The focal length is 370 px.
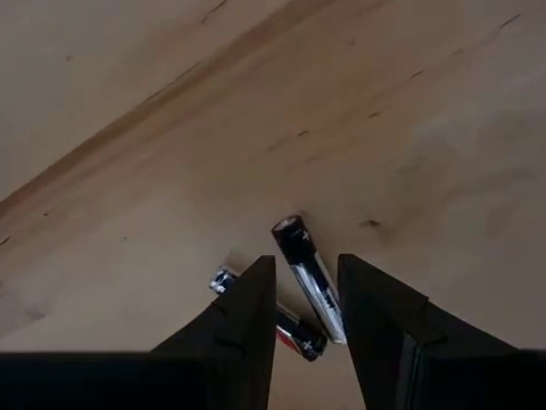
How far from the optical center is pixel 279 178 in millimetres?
113

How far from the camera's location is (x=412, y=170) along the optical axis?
0.11m

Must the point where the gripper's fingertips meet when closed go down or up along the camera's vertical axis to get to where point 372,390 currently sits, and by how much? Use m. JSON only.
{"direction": "down", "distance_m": 0.020}

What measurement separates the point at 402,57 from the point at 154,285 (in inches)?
4.29

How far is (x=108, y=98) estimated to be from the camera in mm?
115

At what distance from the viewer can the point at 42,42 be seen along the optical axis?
0.11 m

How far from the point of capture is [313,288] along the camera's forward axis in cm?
11.8

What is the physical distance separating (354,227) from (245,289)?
0.154 ft

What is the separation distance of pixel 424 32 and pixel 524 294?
0.08 metres

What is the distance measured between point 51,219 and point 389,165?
0.12 metres

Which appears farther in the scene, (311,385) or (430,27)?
(311,385)

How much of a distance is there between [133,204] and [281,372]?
8.1cm

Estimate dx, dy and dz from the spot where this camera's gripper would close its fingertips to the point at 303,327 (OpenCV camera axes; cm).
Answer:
(0.1, 2.1, 1.5)

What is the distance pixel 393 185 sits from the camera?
0.11m

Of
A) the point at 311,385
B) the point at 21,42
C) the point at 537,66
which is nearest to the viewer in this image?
the point at 537,66

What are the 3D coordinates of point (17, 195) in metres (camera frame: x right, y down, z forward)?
(-0.093, -0.003, 0.131)

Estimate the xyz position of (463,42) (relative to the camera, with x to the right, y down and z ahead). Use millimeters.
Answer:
(49, -41, 94)

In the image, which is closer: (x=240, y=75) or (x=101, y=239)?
(x=240, y=75)

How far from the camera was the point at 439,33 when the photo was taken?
0.310ft

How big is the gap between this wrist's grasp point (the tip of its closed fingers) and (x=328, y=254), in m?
0.01

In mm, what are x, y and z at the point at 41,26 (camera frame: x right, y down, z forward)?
(-71, -55, 111)

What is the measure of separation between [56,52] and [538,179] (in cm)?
14.6

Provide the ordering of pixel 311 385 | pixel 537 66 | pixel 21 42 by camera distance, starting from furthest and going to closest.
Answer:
pixel 311 385, pixel 21 42, pixel 537 66

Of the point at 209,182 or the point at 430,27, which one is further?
the point at 209,182

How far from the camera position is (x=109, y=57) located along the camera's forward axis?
111 millimetres

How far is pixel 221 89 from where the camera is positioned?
10.8 cm

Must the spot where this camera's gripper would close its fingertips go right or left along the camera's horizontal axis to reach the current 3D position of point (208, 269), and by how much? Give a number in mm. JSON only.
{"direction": "left", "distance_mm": 31}
